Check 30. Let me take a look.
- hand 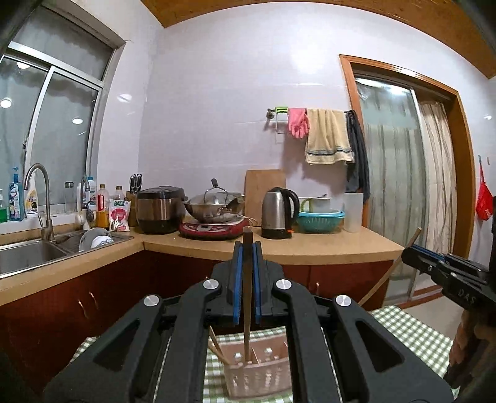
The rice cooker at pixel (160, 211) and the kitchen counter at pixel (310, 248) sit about 0.734 meters from each other.
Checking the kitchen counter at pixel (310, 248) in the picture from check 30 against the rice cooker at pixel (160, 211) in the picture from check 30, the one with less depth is the kitchen counter.
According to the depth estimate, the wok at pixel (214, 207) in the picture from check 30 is 0.886 meters from the camera.
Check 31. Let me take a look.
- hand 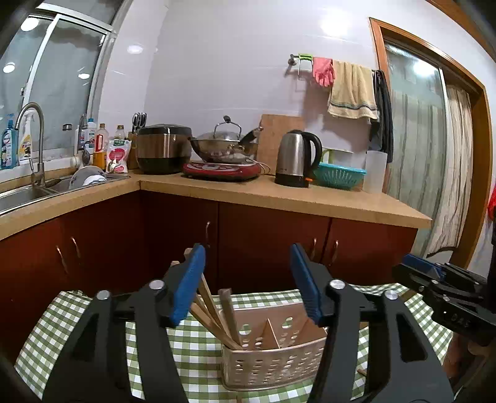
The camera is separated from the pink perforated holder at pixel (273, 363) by 0.151 meters.
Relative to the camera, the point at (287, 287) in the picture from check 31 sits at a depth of 0.636 meters.
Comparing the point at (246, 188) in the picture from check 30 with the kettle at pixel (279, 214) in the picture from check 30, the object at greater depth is the point at (246, 188) in the picture from check 30.
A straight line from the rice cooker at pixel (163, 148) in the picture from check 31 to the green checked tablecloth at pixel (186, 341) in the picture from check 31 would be 0.765 meters long.
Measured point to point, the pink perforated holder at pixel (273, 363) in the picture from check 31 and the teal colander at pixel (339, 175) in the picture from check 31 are 0.789 meters apart.
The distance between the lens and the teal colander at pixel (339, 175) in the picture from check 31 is 0.779 meters.
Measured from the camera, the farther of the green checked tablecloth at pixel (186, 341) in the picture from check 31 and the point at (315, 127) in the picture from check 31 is the point at (315, 127) in the picture from check 31.
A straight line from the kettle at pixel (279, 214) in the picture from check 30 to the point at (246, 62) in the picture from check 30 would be 1.192 meters long.
